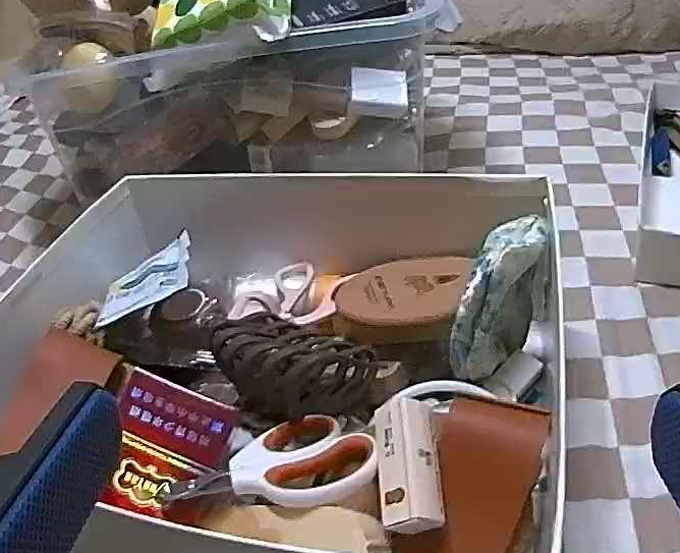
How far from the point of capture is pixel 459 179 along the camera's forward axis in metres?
0.378

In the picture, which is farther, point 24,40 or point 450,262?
point 24,40

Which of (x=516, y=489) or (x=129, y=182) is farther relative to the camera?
(x=129, y=182)

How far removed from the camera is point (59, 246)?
38.1 centimetres

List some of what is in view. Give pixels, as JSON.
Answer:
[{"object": "clear plastic bin", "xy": [232, 108]}]

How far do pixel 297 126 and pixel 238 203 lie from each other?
0.104 metres

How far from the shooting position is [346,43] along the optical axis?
424mm

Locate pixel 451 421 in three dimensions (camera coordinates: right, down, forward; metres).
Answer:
(0.047, 0.063, 0.265)

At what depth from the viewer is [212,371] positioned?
0.351m

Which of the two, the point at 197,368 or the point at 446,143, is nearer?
the point at 197,368

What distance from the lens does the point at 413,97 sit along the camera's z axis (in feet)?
1.612

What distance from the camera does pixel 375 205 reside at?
40.5cm

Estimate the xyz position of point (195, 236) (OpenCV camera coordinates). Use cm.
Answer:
(-10.7, -2.8, 45.8)

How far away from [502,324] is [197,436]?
16.8cm

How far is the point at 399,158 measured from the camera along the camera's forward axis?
51.9 cm

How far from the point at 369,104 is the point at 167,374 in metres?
0.259

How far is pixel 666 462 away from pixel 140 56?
17.41 inches

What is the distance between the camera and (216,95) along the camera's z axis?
475mm
